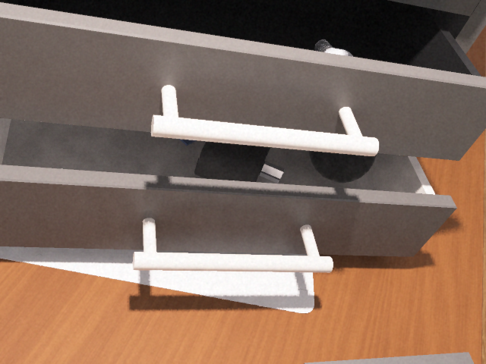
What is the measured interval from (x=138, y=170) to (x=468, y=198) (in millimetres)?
333

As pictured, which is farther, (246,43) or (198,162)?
(198,162)

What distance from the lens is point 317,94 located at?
1.008 feet

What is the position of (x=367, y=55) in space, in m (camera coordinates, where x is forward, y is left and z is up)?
(0.442, -0.106, 0.108)

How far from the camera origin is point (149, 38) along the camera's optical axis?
262 mm

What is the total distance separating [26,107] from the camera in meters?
0.28

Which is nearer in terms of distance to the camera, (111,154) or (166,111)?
(166,111)

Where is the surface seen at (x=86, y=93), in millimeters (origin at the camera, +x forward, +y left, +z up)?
(282, 85, 48)

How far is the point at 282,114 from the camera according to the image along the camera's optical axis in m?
0.32

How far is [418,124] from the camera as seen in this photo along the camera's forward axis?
341 millimetres

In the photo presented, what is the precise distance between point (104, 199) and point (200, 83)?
0.300 feet

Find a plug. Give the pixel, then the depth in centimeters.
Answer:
(236, 163), 39.1 centimeters

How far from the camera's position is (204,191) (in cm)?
31.9

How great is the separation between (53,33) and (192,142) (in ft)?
0.65

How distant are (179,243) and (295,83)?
137 mm

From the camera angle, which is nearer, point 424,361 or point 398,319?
point 424,361

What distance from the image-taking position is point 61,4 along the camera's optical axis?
37.0 centimetres

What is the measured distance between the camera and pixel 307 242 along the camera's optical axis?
35.3cm
